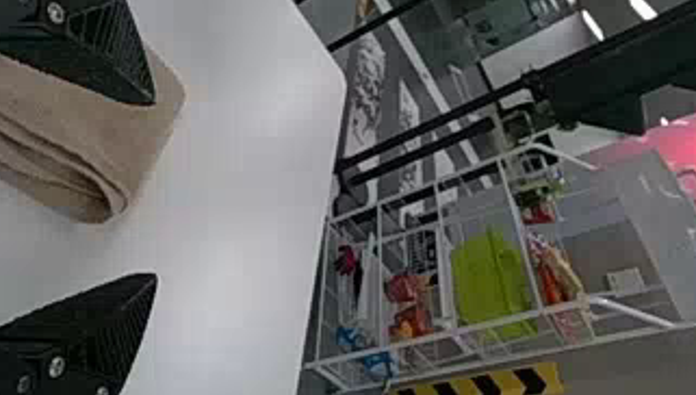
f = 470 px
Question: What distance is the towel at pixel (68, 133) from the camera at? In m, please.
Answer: 0.35

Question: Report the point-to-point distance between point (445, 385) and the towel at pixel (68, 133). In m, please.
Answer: 2.18

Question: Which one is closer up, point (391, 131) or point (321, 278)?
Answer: point (321, 278)

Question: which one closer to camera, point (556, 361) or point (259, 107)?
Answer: point (259, 107)

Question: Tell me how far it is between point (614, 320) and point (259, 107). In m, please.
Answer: 1.80

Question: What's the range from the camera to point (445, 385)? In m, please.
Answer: 2.21

